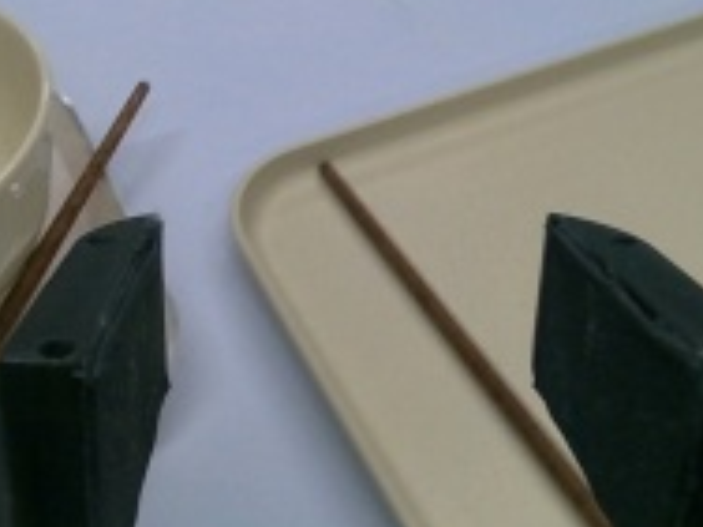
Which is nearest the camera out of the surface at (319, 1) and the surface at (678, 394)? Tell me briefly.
The closer one is the surface at (678, 394).

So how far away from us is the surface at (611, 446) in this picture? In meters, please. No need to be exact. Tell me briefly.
Around 0.09m.

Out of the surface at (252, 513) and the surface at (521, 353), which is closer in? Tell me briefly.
The surface at (252, 513), by the look of it.

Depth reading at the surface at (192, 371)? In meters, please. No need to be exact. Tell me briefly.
Close to 0.23m.

